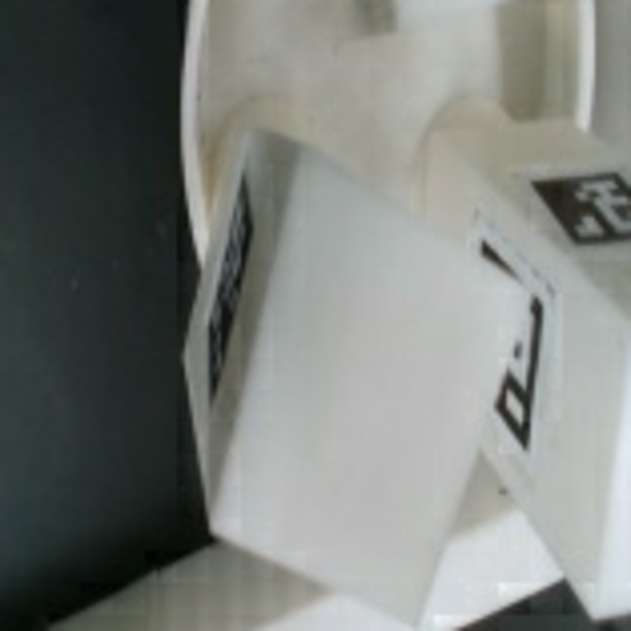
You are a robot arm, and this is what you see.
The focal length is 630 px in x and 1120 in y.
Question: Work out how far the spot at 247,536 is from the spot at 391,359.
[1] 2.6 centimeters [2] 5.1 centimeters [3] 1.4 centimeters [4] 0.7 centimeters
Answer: [1] 2.6 centimeters

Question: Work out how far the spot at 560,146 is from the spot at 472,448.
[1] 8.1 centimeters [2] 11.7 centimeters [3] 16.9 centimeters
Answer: [1] 8.1 centimeters

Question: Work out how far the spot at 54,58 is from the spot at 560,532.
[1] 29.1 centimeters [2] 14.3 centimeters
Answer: [2] 14.3 centimeters

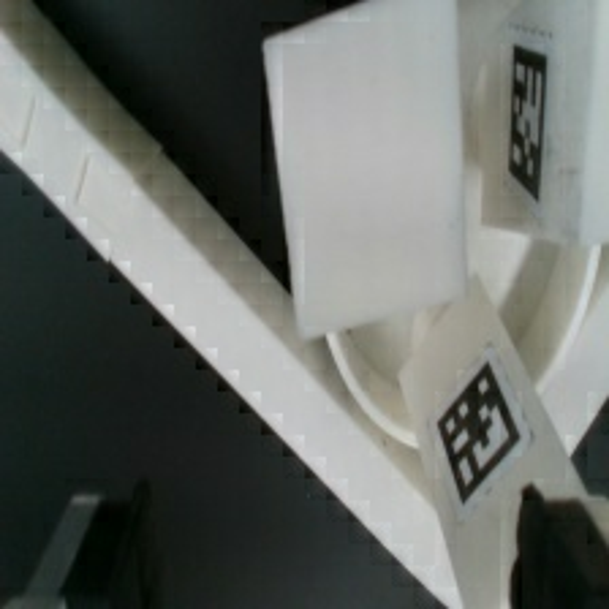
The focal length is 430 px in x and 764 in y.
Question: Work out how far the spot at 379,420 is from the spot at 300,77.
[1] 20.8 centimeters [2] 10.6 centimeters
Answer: [2] 10.6 centimeters

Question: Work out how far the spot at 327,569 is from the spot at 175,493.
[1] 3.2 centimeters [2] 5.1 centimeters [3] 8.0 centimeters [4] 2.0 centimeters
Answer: [3] 8.0 centimeters

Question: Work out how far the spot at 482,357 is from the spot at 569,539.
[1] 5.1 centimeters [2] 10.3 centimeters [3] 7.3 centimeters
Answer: [3] 7.3 centimeters

